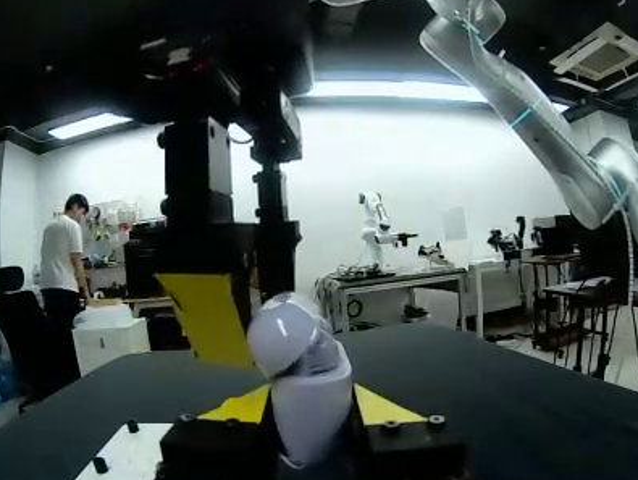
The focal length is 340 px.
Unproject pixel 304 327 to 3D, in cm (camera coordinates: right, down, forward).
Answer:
(-0.4, 2.7, 10.3)

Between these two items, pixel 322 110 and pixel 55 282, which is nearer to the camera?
pixel 55 282

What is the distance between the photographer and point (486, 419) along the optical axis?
0.255m

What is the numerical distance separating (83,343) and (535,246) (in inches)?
156.29

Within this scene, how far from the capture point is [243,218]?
123.45 inches

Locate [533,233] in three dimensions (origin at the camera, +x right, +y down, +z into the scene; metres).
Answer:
(2.039, -0.089, 2.783)

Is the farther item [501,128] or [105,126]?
[501,128]

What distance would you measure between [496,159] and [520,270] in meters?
1.272

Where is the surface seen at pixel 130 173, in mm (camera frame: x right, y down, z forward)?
(-1949, -711, 3104)

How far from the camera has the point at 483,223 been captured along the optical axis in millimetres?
3297

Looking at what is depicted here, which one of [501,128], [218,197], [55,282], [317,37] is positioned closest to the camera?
[218,197]

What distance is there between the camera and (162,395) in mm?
394

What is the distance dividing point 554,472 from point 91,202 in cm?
391.5

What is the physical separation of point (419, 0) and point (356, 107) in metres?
1.337

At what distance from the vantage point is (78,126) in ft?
8.638

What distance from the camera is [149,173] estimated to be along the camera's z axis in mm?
3117

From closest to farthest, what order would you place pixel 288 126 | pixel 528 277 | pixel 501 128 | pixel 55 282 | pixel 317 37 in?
pixel 288 126 → pixel 55 282 → pixel 317 37 → pixel 528 277 → pixel 501 128

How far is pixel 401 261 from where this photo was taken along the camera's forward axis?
114.19 inches

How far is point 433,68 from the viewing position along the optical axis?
3.010 meters

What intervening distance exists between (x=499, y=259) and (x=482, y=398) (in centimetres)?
277.8

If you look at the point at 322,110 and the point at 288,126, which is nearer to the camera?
the point at 288,126

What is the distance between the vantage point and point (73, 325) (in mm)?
1773

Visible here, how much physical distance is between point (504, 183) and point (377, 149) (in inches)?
59.53
